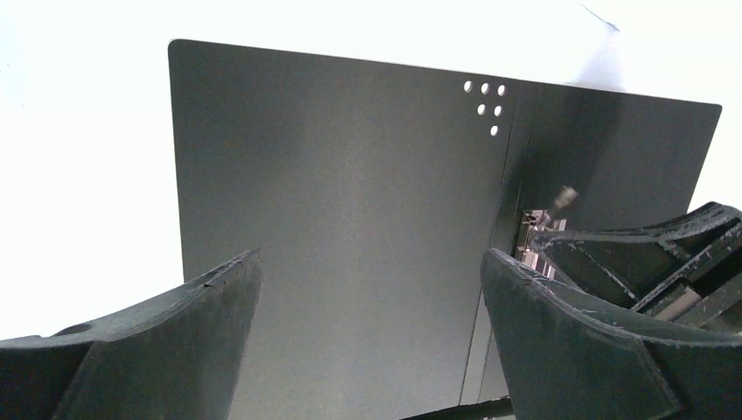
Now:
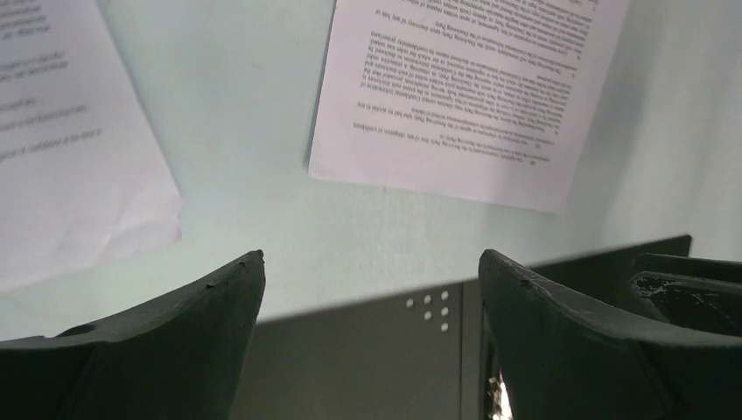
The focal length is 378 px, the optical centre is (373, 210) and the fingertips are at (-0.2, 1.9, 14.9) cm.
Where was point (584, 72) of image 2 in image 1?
out of view
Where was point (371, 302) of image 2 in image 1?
[429, 69]
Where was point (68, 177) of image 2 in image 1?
out of view
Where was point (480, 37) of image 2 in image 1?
out of view
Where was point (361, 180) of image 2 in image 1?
out of view
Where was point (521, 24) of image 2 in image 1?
out of view
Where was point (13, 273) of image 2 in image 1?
out of view
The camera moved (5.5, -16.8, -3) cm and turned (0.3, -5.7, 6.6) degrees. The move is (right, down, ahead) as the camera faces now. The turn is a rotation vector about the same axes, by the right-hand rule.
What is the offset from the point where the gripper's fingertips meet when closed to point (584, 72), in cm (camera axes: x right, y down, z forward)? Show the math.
Match in image 1: out of view, so can't triangulate
Depth ~ 27.9 cm
Right of the camera ~ 15.8 cm
Down from the camera ~ -10.3 cm
From the fingertips = (right, down, depth) - fingertips = (15.8, -10.3, 27.9) - (-0.2, 1.9, 14.9) = (16.0, -12.2, 13.0) cm
Between the fingers? no
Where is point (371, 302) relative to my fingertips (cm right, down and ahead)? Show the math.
Match in image 1: (429, 69)
Lens distortion: small
With the camera's turn undone = (429, 69) rotated by (-0.3, 5.7, -6.6) degrees = (451, 61)
Disparity in y = 61 - 302 = -241 px
Pixels from centre = 61 - 210 = -149 px
Depth = (focal length * move down - pixels from centre * move ahead) / disparity = (378 * (-16.8) - (-149) * (-3)) / (-241) = (-6350.4 - 447) / (-241) = -6797.4 / (-241) = 28.2 cm
Right of the camera = (x - centre x) * depth / focal length = (371 - 373) * 28.2 / 378 = -0.1 cm
Down from the camera = (y - centre y) * depth / focal length = (302 - 210) * 28.2 / 378 = 6.9 cm
From the fingertips = (right, down, depth) - fingertips = (-0.1, 6.9, 28.2) - (-0.2, 1.9, 14.9) = (0.1, 5.0, 13.3) cm
Between the fingers? no
